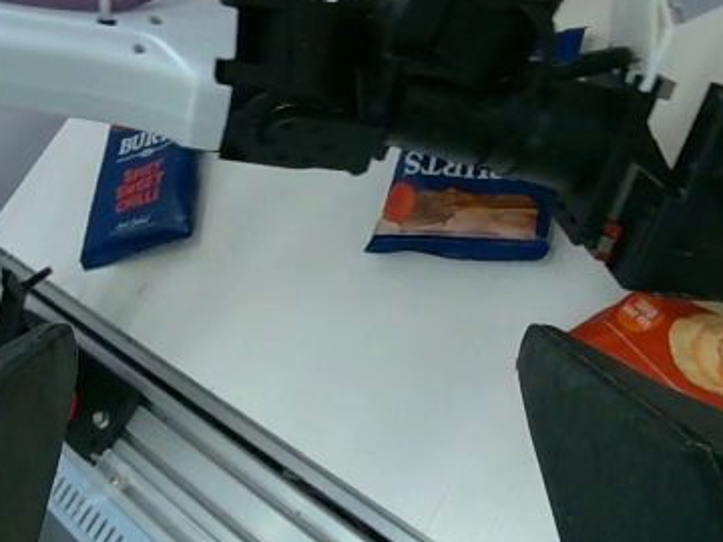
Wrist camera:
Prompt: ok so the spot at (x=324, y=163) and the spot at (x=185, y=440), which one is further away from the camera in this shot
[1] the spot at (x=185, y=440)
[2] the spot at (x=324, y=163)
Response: [1] the spot at (x=185, y=440)

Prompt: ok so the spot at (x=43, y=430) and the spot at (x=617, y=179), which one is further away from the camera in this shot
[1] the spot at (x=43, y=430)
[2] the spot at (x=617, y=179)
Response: [2] the spot at (x=617, y=179)

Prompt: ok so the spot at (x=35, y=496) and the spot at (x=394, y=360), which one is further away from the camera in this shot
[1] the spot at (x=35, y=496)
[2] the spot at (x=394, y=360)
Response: [2] the spot at (x=394, y=360)

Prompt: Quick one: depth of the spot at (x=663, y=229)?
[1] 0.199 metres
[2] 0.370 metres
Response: [2] 0.370 metres

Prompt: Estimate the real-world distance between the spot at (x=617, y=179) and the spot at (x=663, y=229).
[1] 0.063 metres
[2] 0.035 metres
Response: [2] 0.035 metres

